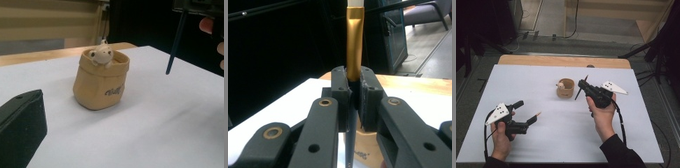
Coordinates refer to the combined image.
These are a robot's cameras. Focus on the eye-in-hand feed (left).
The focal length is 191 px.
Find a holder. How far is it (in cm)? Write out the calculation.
Location: (101, 82)
Edges: (77, 69), (124, 81)
Size in the image = √((124 - 77)² + (81 - 69)²) = 49 px
True size ≈ 7.6 cm
Depth = focal length · true size / size in the image = 191 · 7.6 / 49 = 29.6 cm
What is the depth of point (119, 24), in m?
1.535
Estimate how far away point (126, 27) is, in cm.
148.4
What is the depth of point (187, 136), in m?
0.288
